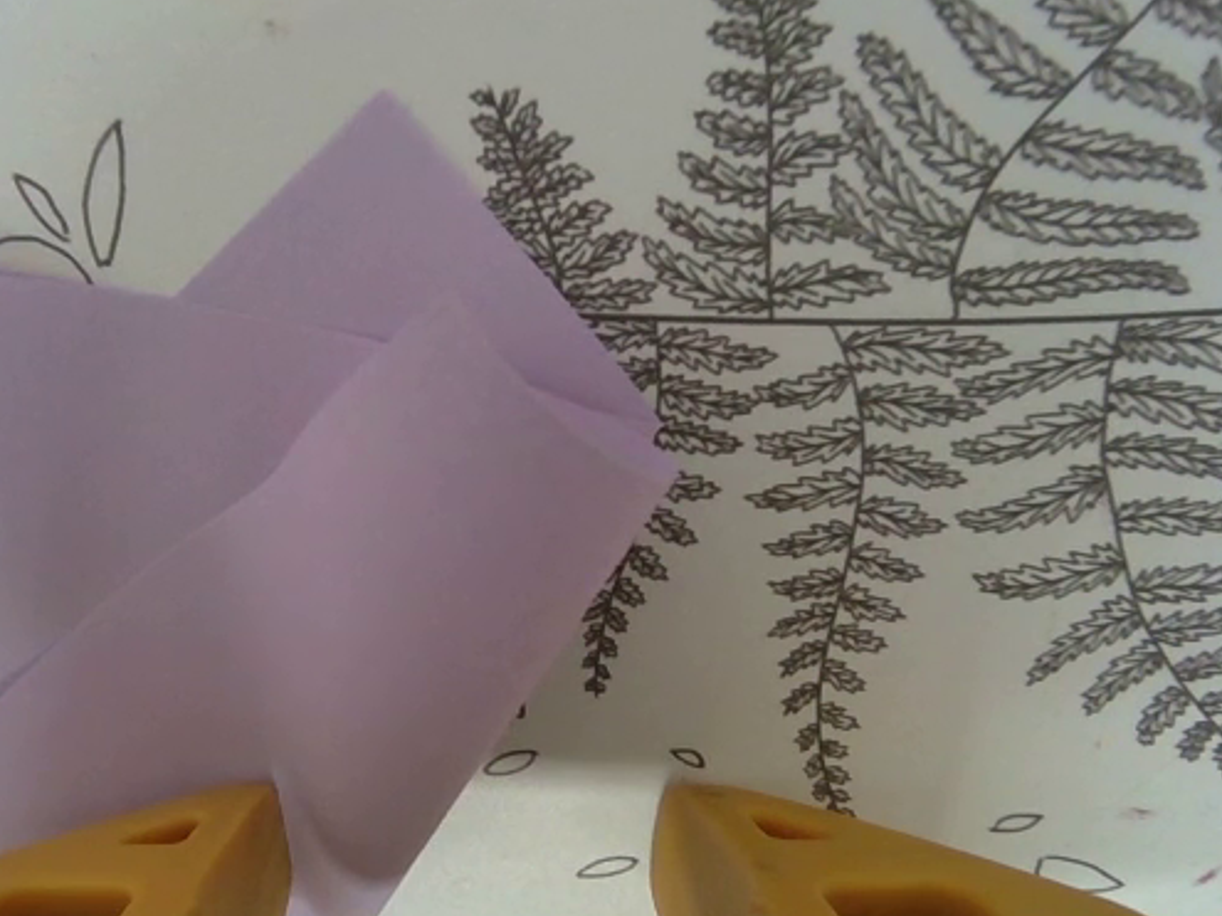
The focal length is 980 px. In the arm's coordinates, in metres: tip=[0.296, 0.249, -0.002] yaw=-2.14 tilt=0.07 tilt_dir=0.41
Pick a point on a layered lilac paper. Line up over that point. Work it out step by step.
Layered lilac paper: pixel (90, 554)
Spot straight below the gripper: (474, 827)
Gap right in the image ≈ -0.030 m
Gap up in the image ≈ 0.033 m
Image right, in the arm's axes = (cos(yaw), sin(yaw)) = (cos(-2.14), sin(-2.14)) = (-0.539, -0.842)
Image up, in the arm's axes = (-sin(yaw), cos(yaw)) = (0.842, -0.539)
Move = gap right * image right + gap up * image up = -0.030 * (-0.539, -0.842) + 0.033 * (0.842, -0.539) = (0.044, 0.007) m
Goal = tip + move = (0.296, 0.249) + (0.044, 0.007) = (0.340, 0.256) m
Distance to move = sqrt(0.044^2 + 0.007^2) = 0.045 m
Lined up before the move (within 0.02 m)? 0.045 >= 0.02, so no
